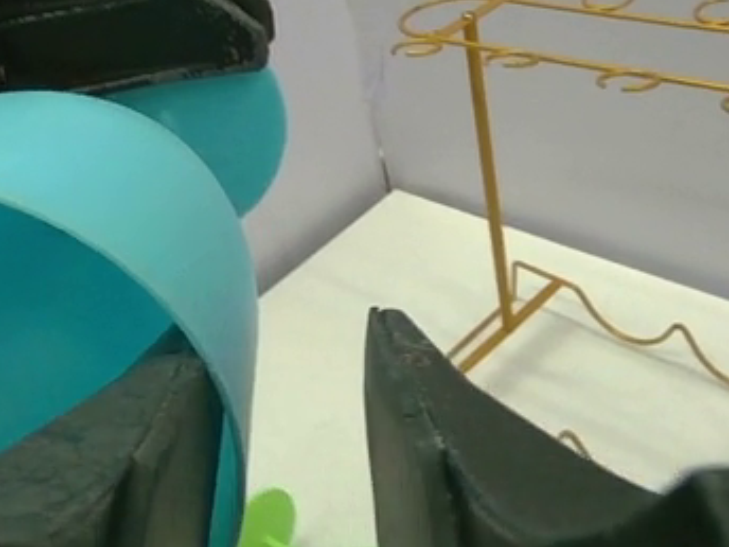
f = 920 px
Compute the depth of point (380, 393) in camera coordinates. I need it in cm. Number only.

12.7

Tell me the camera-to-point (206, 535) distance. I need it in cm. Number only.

13.1

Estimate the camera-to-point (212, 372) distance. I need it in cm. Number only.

12.6

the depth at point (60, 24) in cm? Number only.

24.2

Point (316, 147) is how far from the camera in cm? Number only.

100.8

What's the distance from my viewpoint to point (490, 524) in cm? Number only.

6.5

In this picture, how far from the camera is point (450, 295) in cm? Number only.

93.5

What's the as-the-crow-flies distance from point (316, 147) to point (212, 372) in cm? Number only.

89.6

